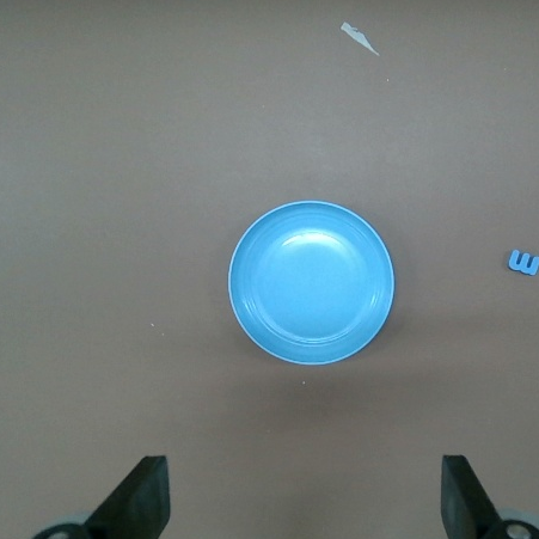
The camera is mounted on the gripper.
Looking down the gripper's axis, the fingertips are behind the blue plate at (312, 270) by 41.1 cm.
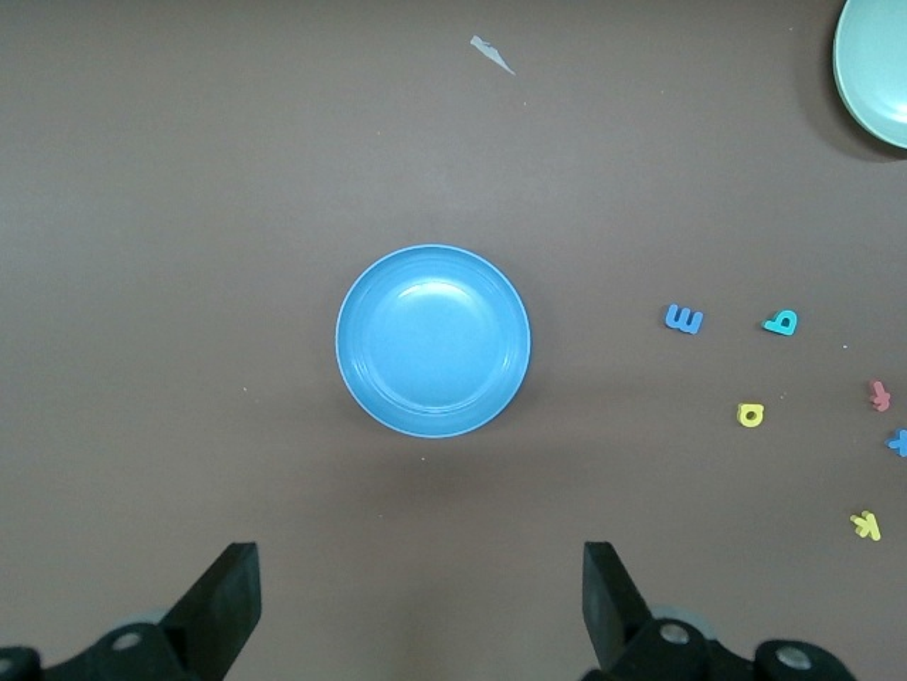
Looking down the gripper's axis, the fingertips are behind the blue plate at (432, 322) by 41.4 cm.
